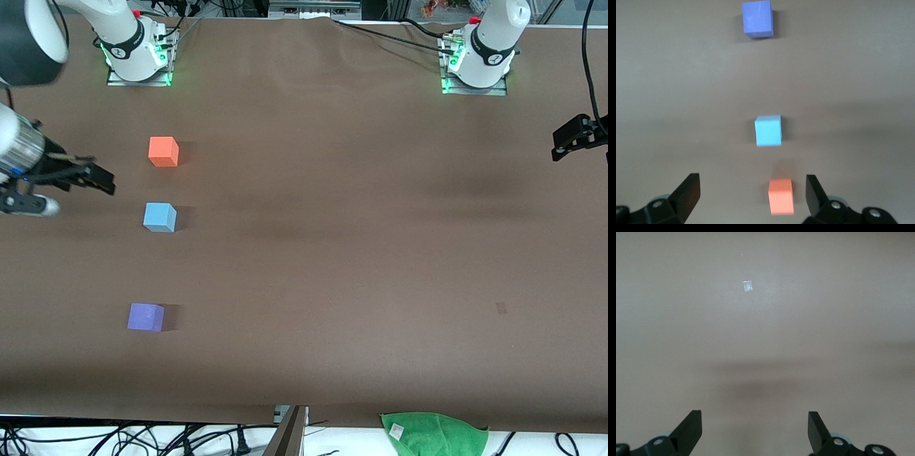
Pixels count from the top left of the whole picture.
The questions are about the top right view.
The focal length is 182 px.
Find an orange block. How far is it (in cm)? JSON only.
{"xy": [780, 196], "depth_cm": 46.9}
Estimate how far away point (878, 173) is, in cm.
48.5
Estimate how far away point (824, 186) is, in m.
0.510
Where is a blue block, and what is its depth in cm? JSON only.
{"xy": [769, 130], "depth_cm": 42.3}
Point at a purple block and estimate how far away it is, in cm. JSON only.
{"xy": [757, 19], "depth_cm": 37.9}
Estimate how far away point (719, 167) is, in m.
0.532
